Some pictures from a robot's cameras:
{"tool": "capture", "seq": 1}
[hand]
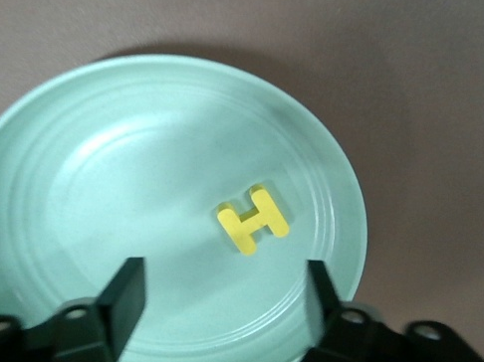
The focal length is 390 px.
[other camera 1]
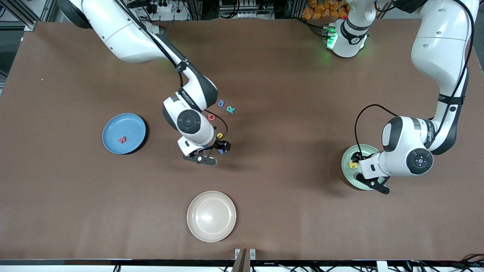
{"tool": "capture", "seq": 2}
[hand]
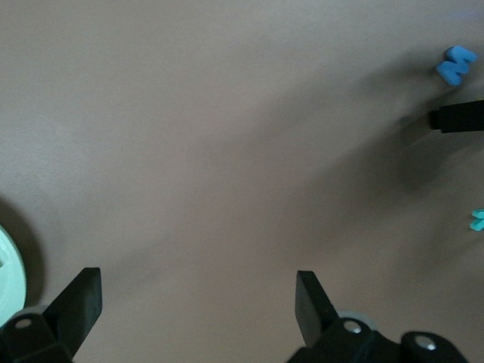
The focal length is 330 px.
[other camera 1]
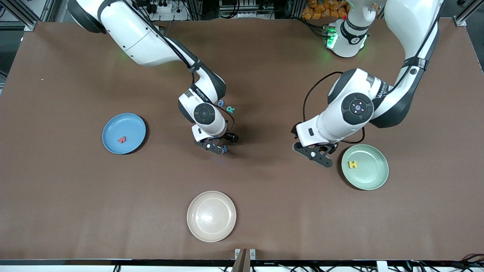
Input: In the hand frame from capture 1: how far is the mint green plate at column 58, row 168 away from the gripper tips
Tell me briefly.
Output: 0.106 meters away.
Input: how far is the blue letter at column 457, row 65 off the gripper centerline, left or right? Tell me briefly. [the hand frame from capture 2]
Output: Should be 0.276 meters right.
